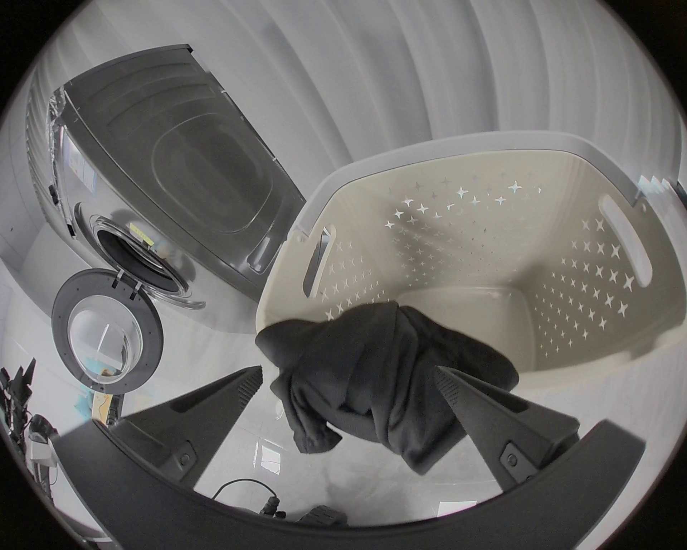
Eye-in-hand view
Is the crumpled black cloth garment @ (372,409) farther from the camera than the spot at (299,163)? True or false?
false
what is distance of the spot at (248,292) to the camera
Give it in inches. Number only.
14.2
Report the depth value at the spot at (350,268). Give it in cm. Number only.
30.5
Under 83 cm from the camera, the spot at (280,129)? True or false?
true
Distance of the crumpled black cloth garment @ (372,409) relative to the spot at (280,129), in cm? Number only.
64.3
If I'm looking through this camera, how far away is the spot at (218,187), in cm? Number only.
31.4
